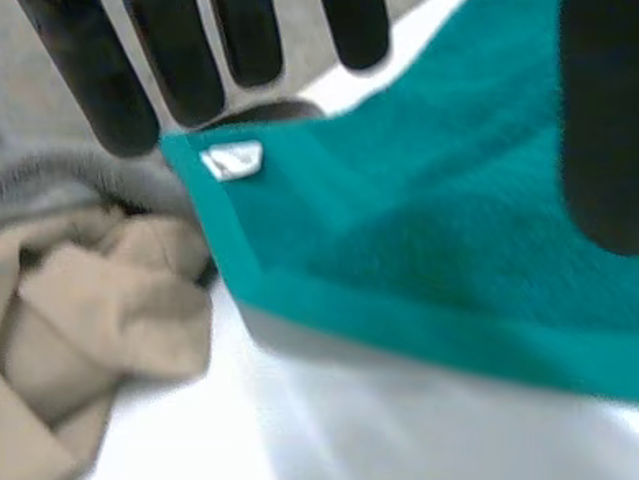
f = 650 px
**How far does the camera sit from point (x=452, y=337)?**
23.0 cm.

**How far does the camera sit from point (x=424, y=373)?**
23.0 cm.

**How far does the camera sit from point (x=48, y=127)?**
62.9 cm.

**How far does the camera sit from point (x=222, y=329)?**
33.9 cm.

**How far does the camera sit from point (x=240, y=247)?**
32.0 cm.

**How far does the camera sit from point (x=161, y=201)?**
36.5 cm.

